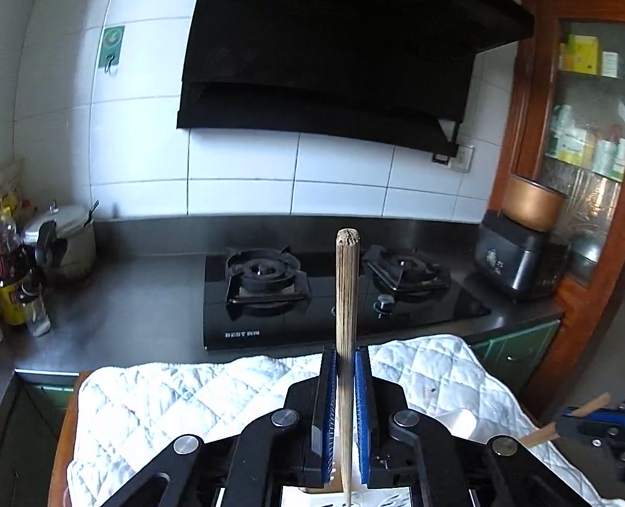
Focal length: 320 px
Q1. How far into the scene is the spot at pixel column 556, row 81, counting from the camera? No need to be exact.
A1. About 84 centimeters from the camera.

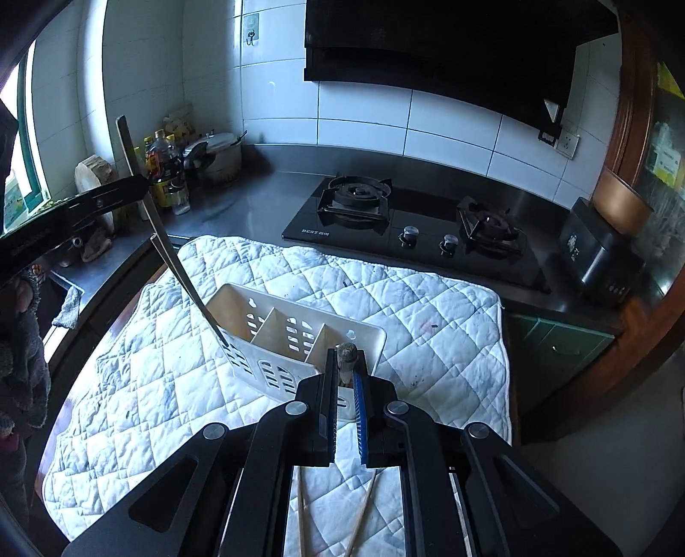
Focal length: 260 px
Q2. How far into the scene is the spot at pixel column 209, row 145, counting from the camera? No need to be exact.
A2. About 76 centimeters from the camera.

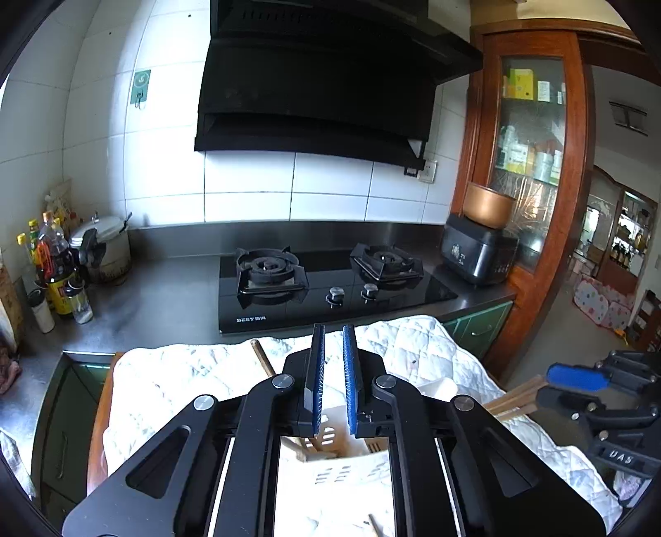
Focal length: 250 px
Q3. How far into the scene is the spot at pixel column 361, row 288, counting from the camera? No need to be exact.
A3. About 79 centimeters from the camera.

